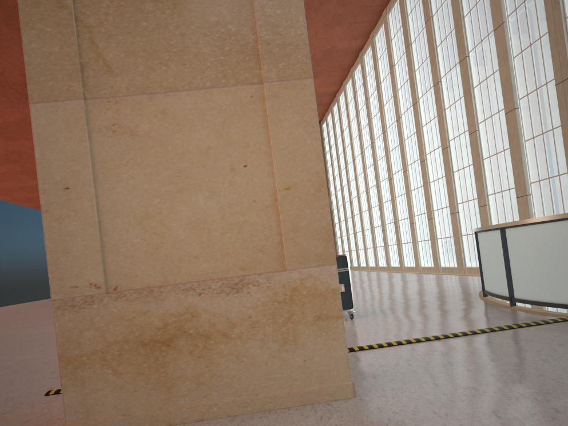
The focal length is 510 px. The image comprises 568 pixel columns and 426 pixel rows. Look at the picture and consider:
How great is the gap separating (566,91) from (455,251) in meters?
12.0

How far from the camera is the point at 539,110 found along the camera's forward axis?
62.7 feet

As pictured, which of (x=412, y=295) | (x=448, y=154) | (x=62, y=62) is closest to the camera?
(x=62, y=62)

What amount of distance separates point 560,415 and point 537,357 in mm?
2139

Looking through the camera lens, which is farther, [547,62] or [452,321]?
[547,62]

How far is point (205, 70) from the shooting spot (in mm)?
5626

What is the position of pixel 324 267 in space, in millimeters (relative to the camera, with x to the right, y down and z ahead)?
(442, 599, 5485)

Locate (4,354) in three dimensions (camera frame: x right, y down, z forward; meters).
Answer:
(-7.45, 3.76, 13.29)

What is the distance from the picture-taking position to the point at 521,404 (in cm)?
448

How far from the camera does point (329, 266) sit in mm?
5494

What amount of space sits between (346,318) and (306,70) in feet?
24.8

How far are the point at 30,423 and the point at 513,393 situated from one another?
17.9 ft

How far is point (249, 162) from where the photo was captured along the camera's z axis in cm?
557

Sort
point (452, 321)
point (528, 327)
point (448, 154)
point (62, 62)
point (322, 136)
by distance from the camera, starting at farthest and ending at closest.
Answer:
point (322, 136) > point (448, 154) > point (452, 321) > point (528, 327) > point (62, 62)

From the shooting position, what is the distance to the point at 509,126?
21.0 m

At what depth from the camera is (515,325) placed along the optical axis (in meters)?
8.18

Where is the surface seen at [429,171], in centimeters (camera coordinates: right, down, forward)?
(861, -245, 3009)

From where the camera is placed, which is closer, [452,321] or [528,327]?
[528,327]

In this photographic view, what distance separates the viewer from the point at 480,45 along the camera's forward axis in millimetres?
23035

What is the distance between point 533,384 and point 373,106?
36.5 meters

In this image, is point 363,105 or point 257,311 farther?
point 363,105

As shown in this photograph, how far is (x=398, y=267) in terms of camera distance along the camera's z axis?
37387 mm

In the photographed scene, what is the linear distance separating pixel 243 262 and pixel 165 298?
0.91 m
